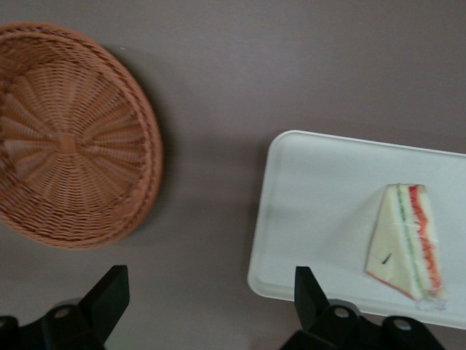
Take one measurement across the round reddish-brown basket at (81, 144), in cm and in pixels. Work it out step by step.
Physical size: about 28.1 cm
Edges: (81, 34), (81, 248)
Size in pixels = 248 - 34 = 214 px
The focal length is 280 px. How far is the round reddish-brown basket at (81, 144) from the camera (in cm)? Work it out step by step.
Depth = focal length * physical size / size in pixels = 280 * 28.1 / 214 = 36.8 cm
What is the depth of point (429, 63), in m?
0.345
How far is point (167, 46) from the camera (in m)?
0.366
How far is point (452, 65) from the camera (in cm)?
34.4
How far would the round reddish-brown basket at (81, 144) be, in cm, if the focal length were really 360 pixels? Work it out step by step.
Depth = focal length * physical size / size in pixels = 360 * 28.1 / 214 = 47.3 cm
